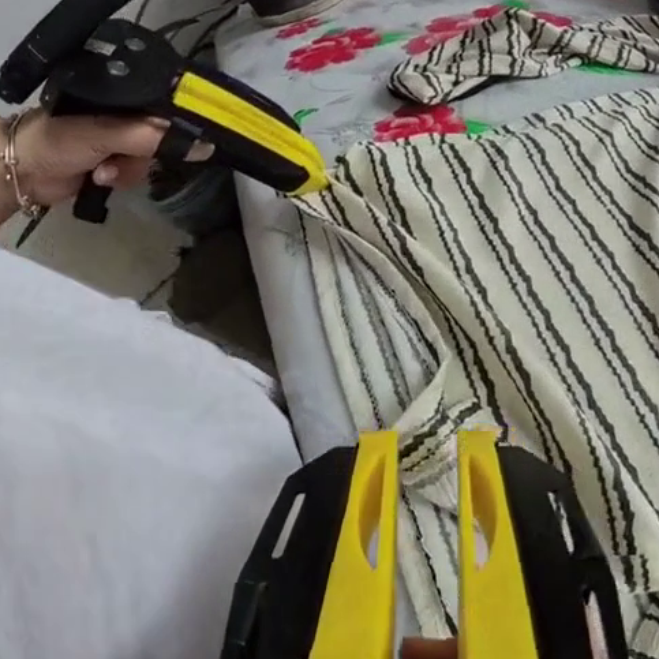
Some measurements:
[request] Between the surface at column 459, row 236 and the surface at column 512, row 354, which is further from where the shot was taken? Use a full sentence.
[reply] Between the surface at column 512, row 354 and the surface at column 459, row 236, the object deeper in the scene is the surface at column 459, row 236.
[request] does the surface at column 422, row 116 sit closer to the lens than the surface at column 568, row 253 does
[reply] nope
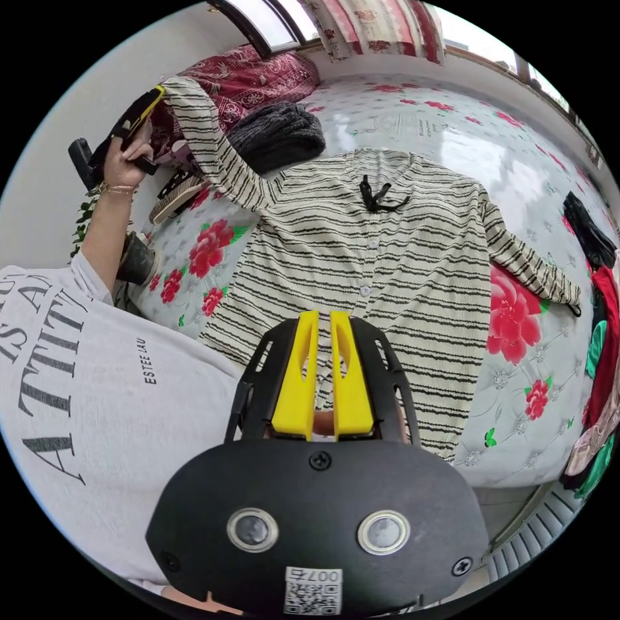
[request] Between the surface at column 304, row 202 and the surface at column 381, row 195, which is further from where the shot was taken? Use a full sentence.
[reply] Between the surface at column 381, row 195 and the surface at column 304, row 202, the object deeper in the scene is the surface at column 304, row 202.
[request] does the surface at column 473, row 368 sit closer to the lens than the surface at column 461, row 234 does
[reply] yep
